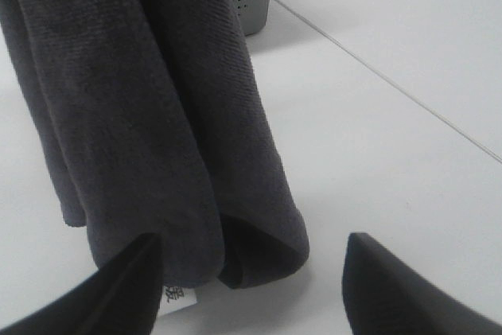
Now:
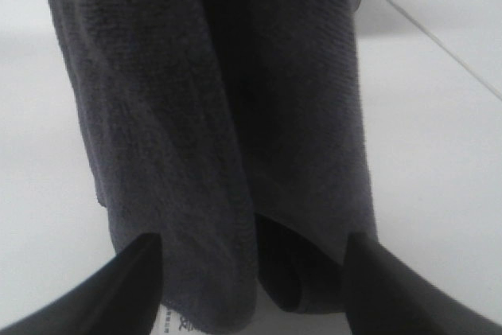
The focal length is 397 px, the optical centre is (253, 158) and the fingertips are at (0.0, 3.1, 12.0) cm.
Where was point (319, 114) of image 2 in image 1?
[230, 116]
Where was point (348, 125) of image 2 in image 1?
[252, 121]
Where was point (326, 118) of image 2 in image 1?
[236, 119]
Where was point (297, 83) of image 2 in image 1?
[212, 97]
